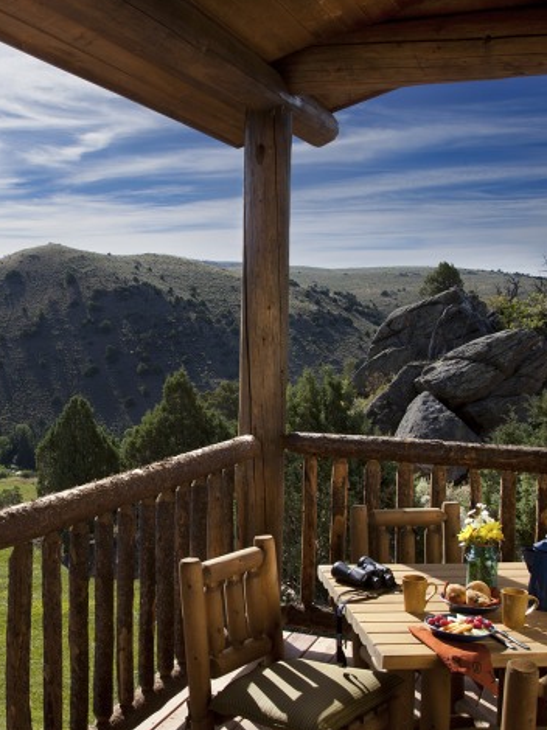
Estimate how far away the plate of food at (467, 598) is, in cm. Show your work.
Endpoints: (441, 595), (499, 598)
Physical size ≈ 16.9 cm
Apparent size = √((499 - 441)² + (598 - 595)²) = 58 px
Focal length ≈ 820 px
Distance = focal length · physical size / apparent size = 820 · 16.9 / 58 = 238.9 cm
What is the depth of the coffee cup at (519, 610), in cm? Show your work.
Endpoints: (517, 588), (517, 629)
Physical size ≈ 11.3 cm
Apparent size = 629 - 588 = 41 px
Distance = focal length · physical size / apparent size = 820 · 11.3 / 41 = 226.0 cm
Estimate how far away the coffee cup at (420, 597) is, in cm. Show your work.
Endpoints: (418, 573), (418, 616)
Physical size ≈ 12.6 cm
Apparent size = 616 - 573 = 43 px
Distance = focal length · physical size / apparent size = 820 · 12.6 / 43 = 240.3 cm
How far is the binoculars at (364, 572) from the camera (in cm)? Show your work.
Endpoints: (330, 572), (393, 574)
Physical size ≈ 20.4 cm
Apparent size = √((393 - 330)² + (574 - 572)²) = 63 px
Distance = focal length · physical size / apparent size = 820 · 20.4 / 63 = 265.5 cm
